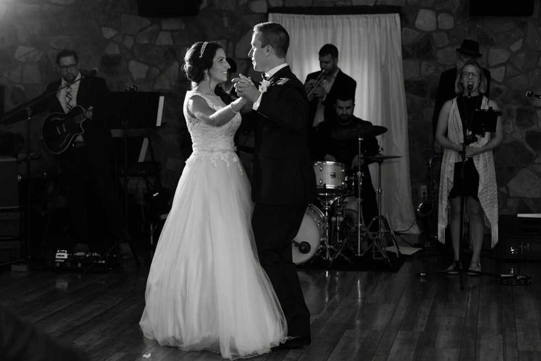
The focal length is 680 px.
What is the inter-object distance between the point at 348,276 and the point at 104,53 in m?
4.51

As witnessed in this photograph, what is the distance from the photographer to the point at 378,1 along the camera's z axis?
315 inches

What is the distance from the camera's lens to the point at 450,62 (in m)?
7.87

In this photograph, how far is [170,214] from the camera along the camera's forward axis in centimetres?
394

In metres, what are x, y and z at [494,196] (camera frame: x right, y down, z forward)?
(1.90, 0.14, 5.76)

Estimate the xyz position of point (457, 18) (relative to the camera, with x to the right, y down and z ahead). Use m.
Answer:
(2.15, -1.86, 7.84)

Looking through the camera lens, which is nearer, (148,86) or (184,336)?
(184,336)

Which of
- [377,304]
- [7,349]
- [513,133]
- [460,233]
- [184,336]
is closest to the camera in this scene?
[7,349]

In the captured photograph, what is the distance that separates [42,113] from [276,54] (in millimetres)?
5717

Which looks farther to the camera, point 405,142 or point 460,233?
point 405,142

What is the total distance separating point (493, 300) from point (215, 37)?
15.9 feet

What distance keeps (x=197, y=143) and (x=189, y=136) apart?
367 centimetres

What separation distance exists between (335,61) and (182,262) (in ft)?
13.5

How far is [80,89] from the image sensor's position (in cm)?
643

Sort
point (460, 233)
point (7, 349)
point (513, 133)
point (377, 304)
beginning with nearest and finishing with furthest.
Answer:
point (7, 349)
point (377, 304)
point (460, 233)
point (513, 133)

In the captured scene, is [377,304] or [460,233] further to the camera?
[460,233]

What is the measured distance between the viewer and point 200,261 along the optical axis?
3736 millimetres

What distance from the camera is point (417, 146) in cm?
804

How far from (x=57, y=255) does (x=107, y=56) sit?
3.32 m

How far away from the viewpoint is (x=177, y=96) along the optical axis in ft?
27.6

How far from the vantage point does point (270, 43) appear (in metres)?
3.52

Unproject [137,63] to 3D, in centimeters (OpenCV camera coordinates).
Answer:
(-164, -144, 843)

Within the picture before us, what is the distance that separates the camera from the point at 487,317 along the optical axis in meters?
4.44
